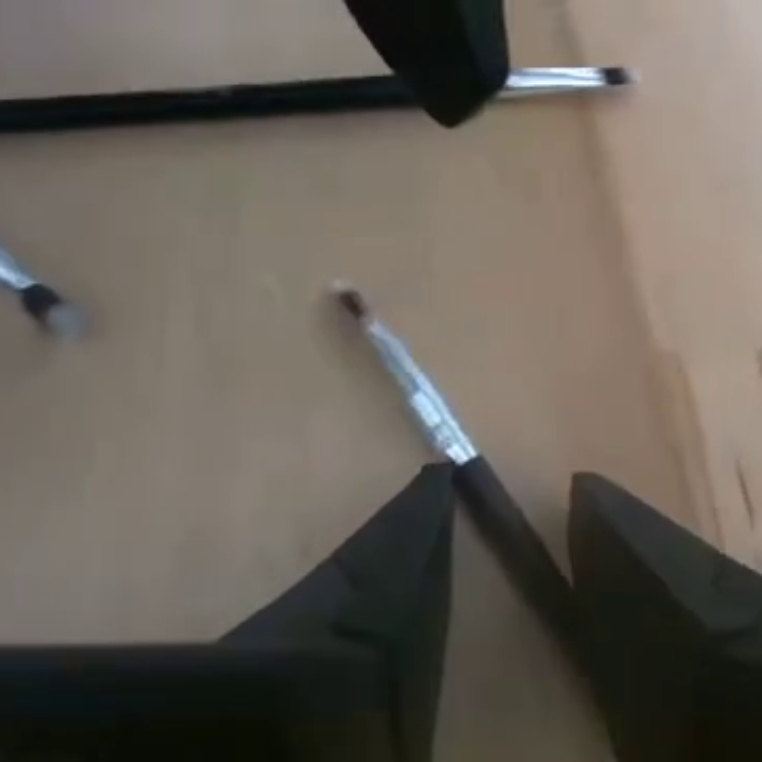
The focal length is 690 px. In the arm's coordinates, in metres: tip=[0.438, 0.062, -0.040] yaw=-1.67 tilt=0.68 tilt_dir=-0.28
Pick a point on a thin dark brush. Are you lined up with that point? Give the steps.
Thin dark brush: at (422, 398)
Spot straight below the gripper: (511, 504)
Gap right in the image ≈ -0.014 m
Gap up in the image ≈ 0.019 m
Image right, in the arm's axes = (cos(yaw), sin(yaw)) = (cos(-1.67), sin(-1.67)) = (-0.099, -0.995)
Image up, in the arm's axes = (-sin(yaw), cos(yaw)) = (0.995, -0.099)
Move = gap right * image right + gap up * image up = -0.014 * (-0.099, -0.995) + 0.019 * (0.995, -0.099) = (0.020, 0.012) m
Goal = tip + move = (0.438, 0.062) + (0.020, 0.012) = (0.458, 0.074) m
Length of the move = sqrt(0.020^2 + 0.012^2) = 0.023 m
Lined up (within 0.02 m)? 0.023 >= 0.02, so no
